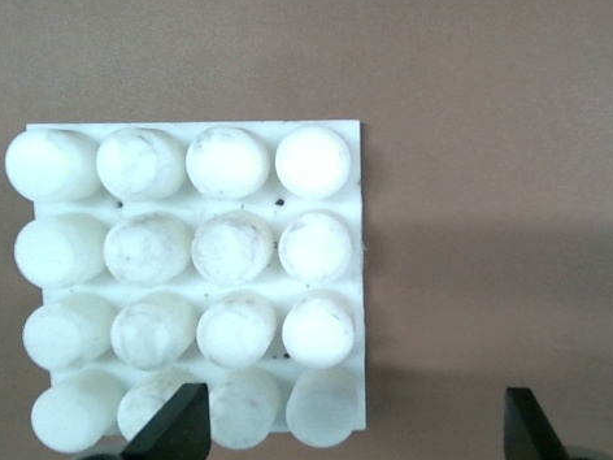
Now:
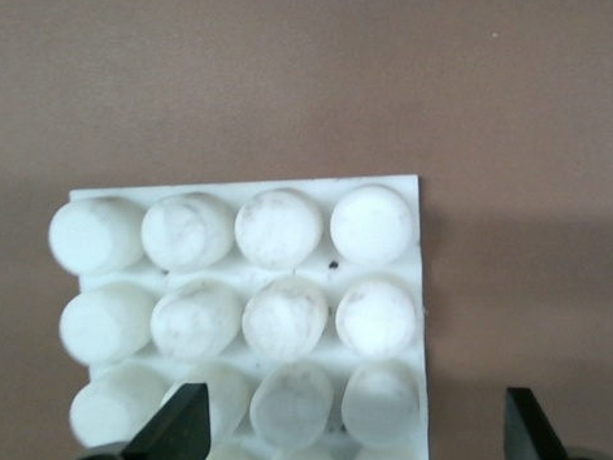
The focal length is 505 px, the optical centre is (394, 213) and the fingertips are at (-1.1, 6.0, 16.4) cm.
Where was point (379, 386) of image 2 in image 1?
[318, 310]
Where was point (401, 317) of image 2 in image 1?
[339, 246]
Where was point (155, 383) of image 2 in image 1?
[107, 308]
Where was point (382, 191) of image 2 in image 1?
[324, 131]
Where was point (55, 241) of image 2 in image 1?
[10, 166]
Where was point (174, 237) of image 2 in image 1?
[128, 166]
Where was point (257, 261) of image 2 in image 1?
[206, 191]
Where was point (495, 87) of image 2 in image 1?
[433, 43]
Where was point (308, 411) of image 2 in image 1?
[251, 335]
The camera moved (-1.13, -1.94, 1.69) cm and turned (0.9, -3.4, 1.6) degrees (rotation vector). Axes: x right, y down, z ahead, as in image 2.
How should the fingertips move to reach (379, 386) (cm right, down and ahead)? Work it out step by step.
In image 1: (318, 310)
Lens distortion: small
Without the rotation = (318, 310) rotated by (-0.9, 3.4, -1.6) degrees = (351, 319)
Parallax in y = 319 - 386 = -67 px
Pixels from centre = 319 - 213 = 106 px
Depth = (focal length × move down - pixels from centre × move ahead) / parallax = (505 × (-1.94) - 106 × 1.69) / (-67) = (-979.7 - 179.14) / (-67) = -1158.84 / (-67) = 17.3 cm
Right of the camera = (x - centre x) × depth / focal length = (379 - 394) × 17.3 / 505 = -0.5 cm
Down from the camera = (y - centre y) × depth / focal length = (386 - 213) × 17.3 / 505 = 5.9 cm
From the fingertips = (right, down, depth) - fingertips = (-0.5, 5.9, 17.3) - (-1.1, 6.0, 16.4) = (0.6, -0.1, 0.9) cm
If I closed now, would that point be between the fingertips? maybe
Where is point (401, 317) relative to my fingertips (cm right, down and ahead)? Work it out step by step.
In image 1: (339, 246)
Lens distortion: small
Without the rotation = (339, 246) rotated by (-0.9, 3.4, -1.6) degrees = (370, 255)
Parallax in y = 255 - 317 = -62 px
Pixels from centre = 255 - 213 = 42 px
Depth = (focal length × move down - pixels from centre × move ahead) / parallax = (505 × (-1.94) - 42 × 1.69) / (-62) = (-979.7 - 70.98) / (-62) = -1050.68 / (-62) = 16.9 cm
Right of the camera = (x - centre x) × depth / focal length = (401 - 394) × 16.9 / 505 = 0.2 cm
Down from the camera = (y - centre y) × depth / focal length = (317 - 213) × 16.9 / 505 = 3.5 cm
From the fingertips = (right, down, depth) - fingertips = (0.2, 3.5, 16.9) - (-1.1, 6.0, 16.4) = (1.3, -2.5, 0.5) cm
If I closed now, would that point be between the fingertips? no
